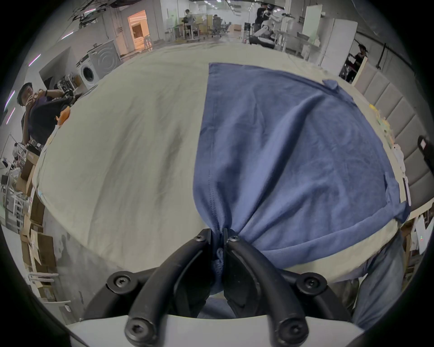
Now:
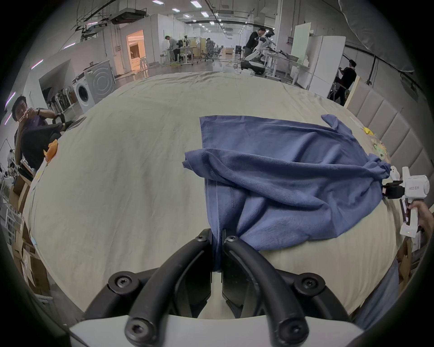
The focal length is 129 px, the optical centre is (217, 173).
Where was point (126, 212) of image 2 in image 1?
[142, 125]
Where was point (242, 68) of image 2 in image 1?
[251, 43]
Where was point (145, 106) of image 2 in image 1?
[158, 66]
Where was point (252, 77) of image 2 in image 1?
[258, 47]
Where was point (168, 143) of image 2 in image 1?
[180, 83]
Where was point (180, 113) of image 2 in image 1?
[191, 67]
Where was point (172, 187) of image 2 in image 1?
[184, 104]
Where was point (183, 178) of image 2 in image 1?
[194, 99]
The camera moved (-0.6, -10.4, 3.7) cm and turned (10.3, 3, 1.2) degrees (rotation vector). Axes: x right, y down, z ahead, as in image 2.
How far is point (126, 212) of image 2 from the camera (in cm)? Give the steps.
Match in image 1: (142, 125)
Lens distortion: too large to triangulate
Depth ~ 15.4 cm
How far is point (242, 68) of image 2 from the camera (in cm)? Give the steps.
Match in image 1: (251, 43)
Lens distortion: too large to triangulate
Depth ~ 277.9 cm
